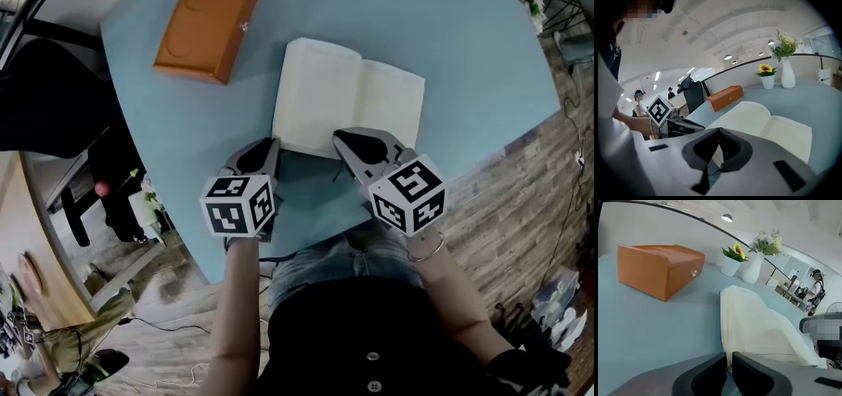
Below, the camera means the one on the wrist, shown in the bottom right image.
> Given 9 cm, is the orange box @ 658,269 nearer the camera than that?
No
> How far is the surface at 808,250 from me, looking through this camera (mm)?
Looks like 2304 mm.
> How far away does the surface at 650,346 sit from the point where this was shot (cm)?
9.4 cm.
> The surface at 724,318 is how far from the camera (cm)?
Somewhere near 16.6 cm.
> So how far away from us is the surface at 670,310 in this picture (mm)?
159 mm.
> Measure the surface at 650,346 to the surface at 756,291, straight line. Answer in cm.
My estimate is 49.8 cm.
